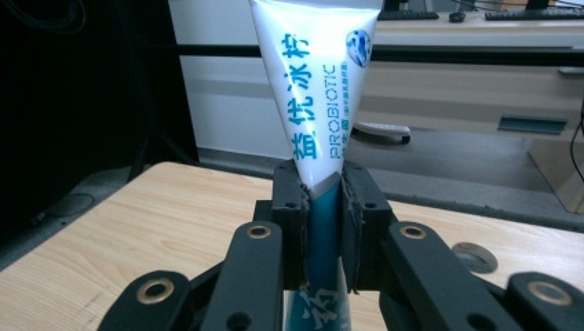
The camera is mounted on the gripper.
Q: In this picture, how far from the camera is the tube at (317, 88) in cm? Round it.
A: 9 cm
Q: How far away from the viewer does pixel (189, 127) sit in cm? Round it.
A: 166 cm
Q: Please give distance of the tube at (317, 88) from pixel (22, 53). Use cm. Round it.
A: 146 cm
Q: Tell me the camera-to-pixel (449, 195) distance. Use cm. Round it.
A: 143 cm
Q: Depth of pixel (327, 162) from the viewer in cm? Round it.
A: 9 cm
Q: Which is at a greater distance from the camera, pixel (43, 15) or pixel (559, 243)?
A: pixel (43, 15)
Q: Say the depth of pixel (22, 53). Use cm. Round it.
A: 109 cm
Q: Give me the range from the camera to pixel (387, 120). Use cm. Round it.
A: 139 cm
